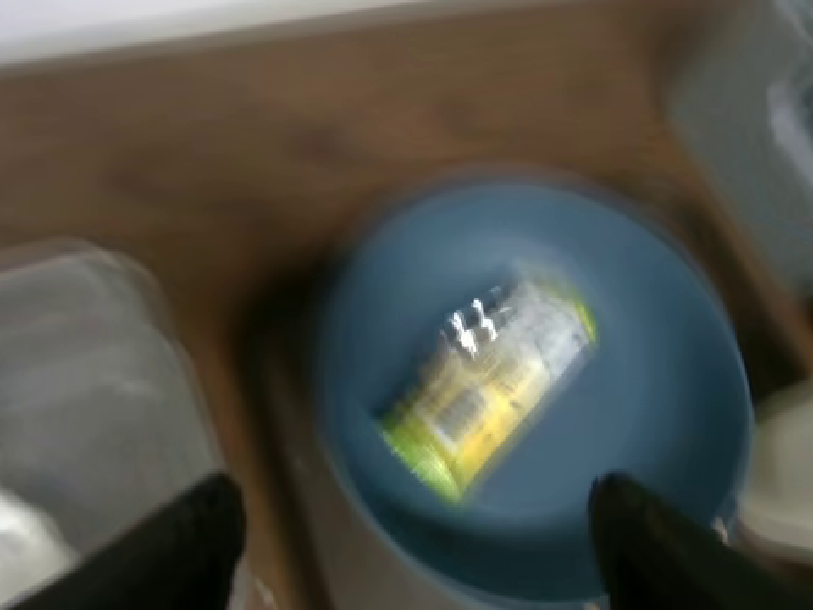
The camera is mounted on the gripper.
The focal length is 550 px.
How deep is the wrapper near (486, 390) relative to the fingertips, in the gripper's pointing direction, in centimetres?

14.2 cm forward.

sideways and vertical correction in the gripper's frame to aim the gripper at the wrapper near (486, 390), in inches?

Aligning the claw with the wrapper near (486, 390) in the gripper's own frame takes 1.3 in to the right and 3.0 in down.

